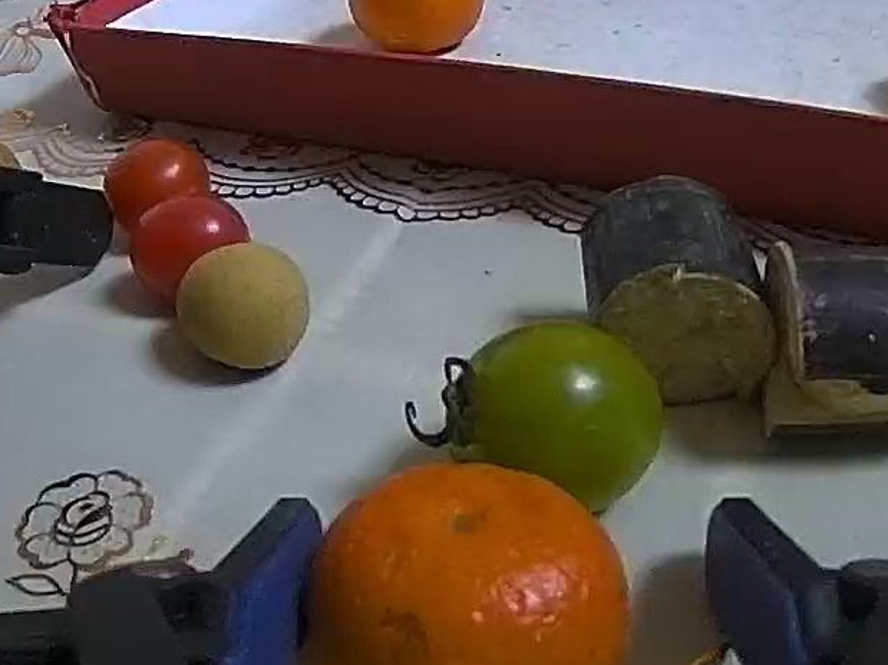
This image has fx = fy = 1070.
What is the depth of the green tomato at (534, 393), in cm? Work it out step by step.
Actual size ≈ 3.5 cm
Endpoints: (450, 359), (657, 444)
Apparent size = sqrt((657 - 450)^2 + (444 - 359)^2) = 224 px
Depth = focal length * actual size / apparent size = 1070 * 3.5 / 224 = 16.7 cm
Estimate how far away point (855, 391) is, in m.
0.173
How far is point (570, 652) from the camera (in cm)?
12.6
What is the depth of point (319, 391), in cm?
20.6
